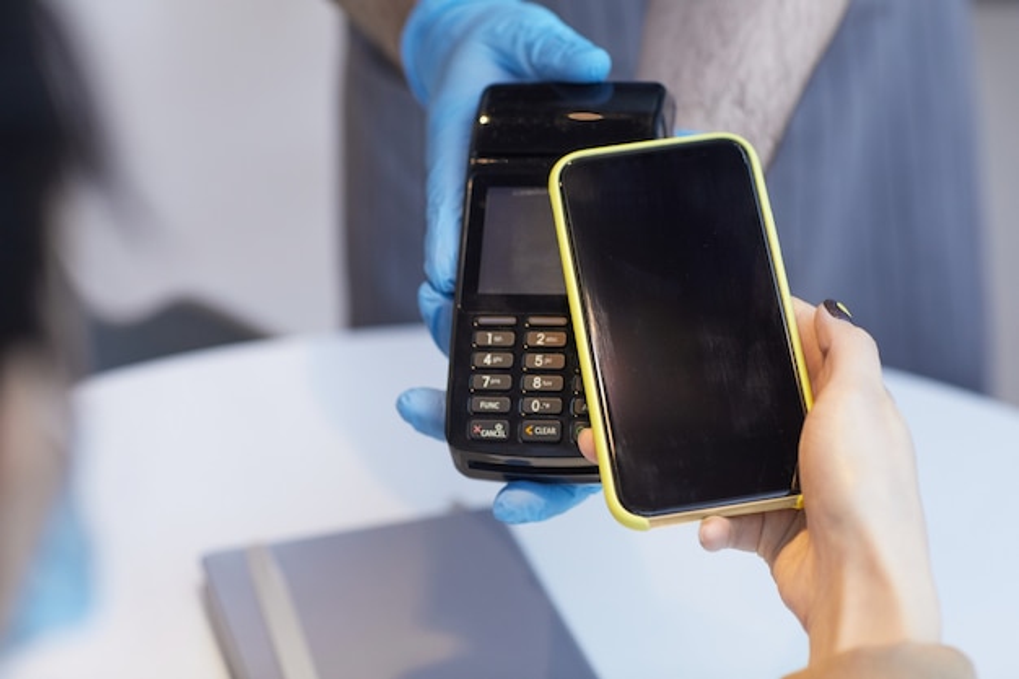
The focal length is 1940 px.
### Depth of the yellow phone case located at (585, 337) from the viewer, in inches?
I'd say 30.3 inches.

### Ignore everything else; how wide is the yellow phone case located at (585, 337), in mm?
Probably around 82 millimeters.

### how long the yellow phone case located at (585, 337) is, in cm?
About 14.5 centimeters.

